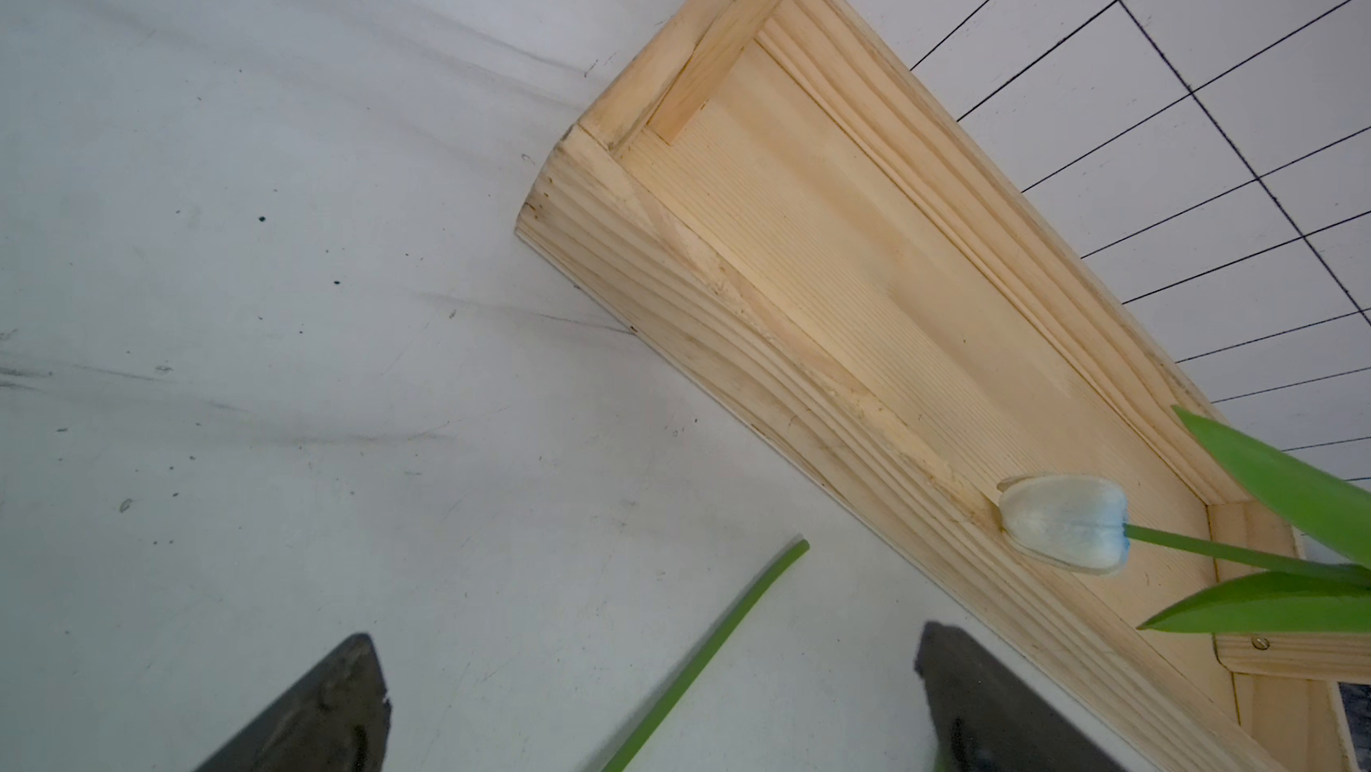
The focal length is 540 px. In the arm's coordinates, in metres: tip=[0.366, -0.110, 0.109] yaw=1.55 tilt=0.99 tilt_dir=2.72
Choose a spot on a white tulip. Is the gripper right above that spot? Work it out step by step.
White tulip: at (1063, 514)
Going straight down, the gripper lands at: (487, 627)
Offset right in the image ≈ 0.183 m
Offset up in the image ≈ 0.034 m
Image right, in the arm's axes = (cos(yaw), sin(yaw)) = (cos(1.55), sin(1.55)) = (0.021, 1.000)
Image up, in the arm's axes = (-sin(yaw), cos(yaw)) = (-1.000, 0.021)
Move = offset right × image right + offset up × image up = 0.183 × (0.021, 1.000) + 0.034 × (-1.000, 0.021) = (-0.030, 0.184) m
Target = tip + move = (0.366, -0.110) + (-0.030, 0.184) = (0.336, 0.074) m
Distance to move = √((-0.030)² + 0.184²) = 0.186 m
Lined up (within 0.02 m)? 0.186 ≥ 0.02, so no
